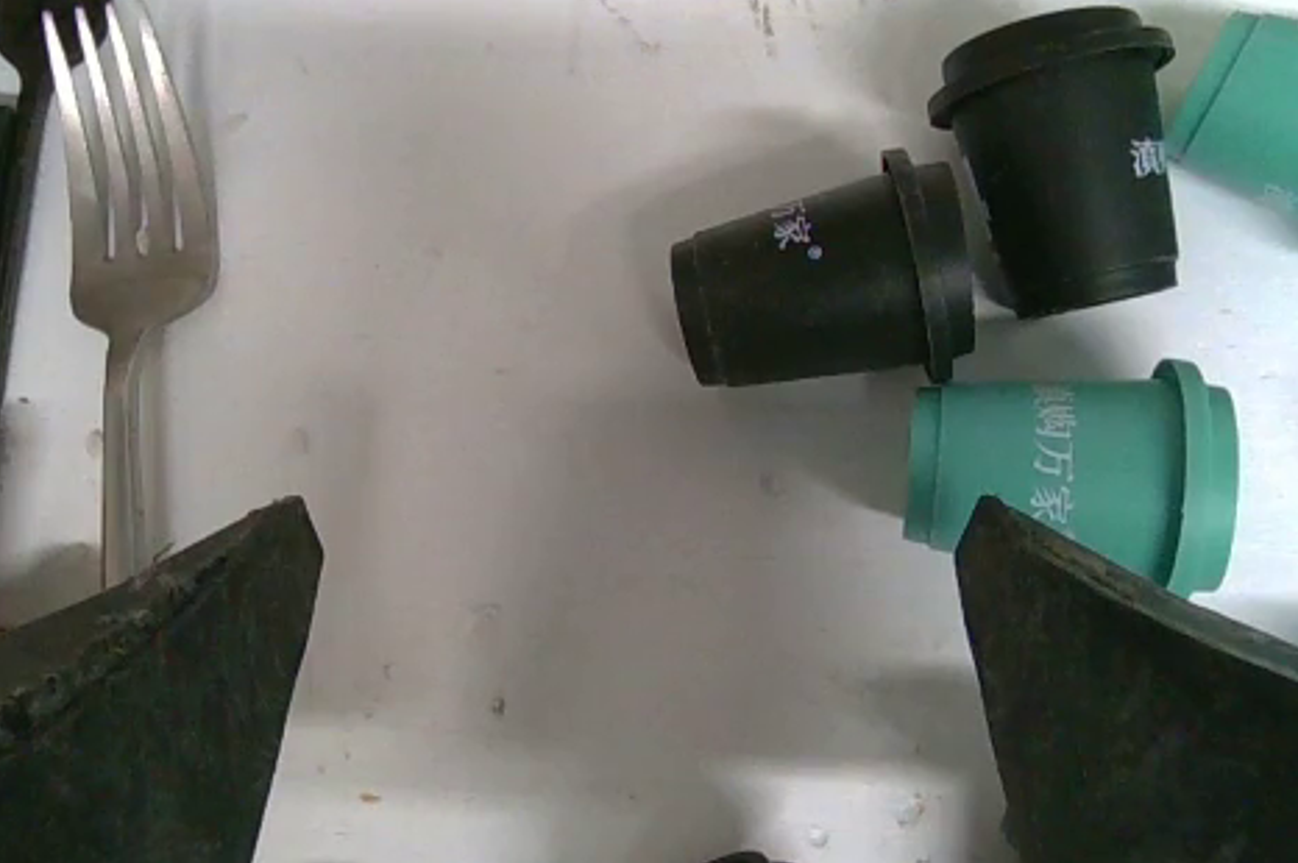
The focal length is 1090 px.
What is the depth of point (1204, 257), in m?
0.183
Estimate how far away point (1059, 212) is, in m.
0.164
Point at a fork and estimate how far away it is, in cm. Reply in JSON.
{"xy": [137, 182], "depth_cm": 20.3}
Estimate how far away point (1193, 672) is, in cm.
9.0
